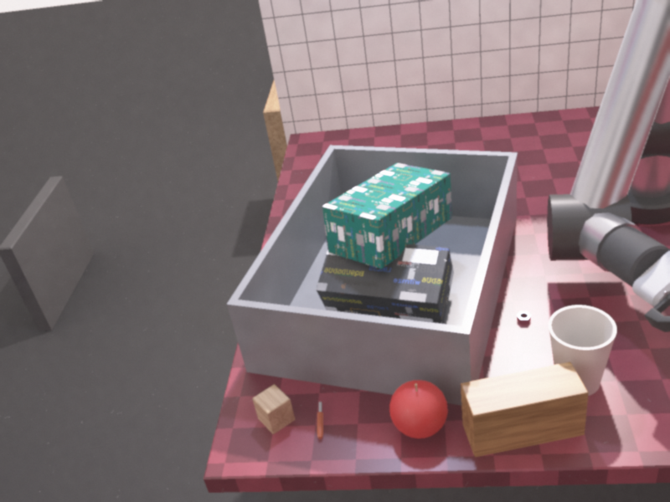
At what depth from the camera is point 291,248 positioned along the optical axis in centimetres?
106.4

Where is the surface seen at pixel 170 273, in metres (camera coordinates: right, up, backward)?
(-0.562, -0.076, -2.514)

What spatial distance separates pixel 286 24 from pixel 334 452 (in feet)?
2.789

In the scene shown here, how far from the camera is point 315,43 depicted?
1.401 meters

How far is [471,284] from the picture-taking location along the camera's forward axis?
105.7 cm

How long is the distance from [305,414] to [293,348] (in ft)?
0.270

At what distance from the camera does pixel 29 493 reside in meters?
1.841

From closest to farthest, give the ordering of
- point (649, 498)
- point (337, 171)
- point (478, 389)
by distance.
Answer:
1. point (478, 389)
2. point (337, 171)
3. point (649, 498)

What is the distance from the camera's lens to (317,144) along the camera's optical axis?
1.469 meters

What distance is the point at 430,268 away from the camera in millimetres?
975

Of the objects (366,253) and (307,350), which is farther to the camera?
(366,253)

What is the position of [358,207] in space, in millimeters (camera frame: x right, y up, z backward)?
(31, 57, -977)

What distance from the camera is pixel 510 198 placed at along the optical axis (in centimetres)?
107.2

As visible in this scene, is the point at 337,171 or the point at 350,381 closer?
the point at 350,381

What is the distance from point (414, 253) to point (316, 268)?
7.85 inches

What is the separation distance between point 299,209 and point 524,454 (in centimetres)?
46.9

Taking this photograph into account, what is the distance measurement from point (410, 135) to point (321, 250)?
392 millimetres

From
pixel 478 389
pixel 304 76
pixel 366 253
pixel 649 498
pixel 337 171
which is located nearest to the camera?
pixel 478 389

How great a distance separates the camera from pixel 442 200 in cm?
105.0

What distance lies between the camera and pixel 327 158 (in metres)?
1.171

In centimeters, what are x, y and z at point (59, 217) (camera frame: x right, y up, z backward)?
(-91.4, 11.0, -244.4)

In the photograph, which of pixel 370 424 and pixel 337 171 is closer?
pixel 370 424

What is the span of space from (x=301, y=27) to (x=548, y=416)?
0.890 m
